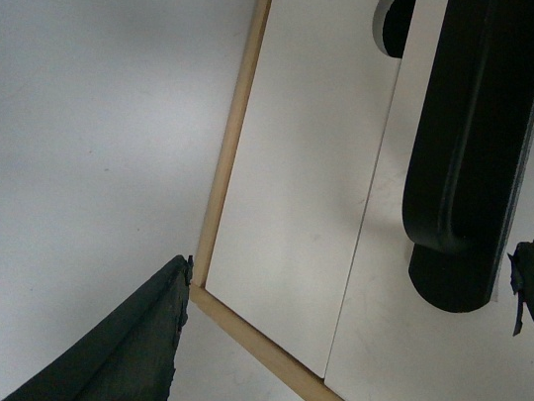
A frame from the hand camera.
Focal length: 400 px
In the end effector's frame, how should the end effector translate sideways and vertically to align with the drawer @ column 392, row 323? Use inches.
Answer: right 0.9 / down 1.7
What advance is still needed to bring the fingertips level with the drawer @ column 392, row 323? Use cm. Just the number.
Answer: 1.4
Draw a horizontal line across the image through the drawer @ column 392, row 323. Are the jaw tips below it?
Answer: no
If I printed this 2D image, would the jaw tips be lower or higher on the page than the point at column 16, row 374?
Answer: higher
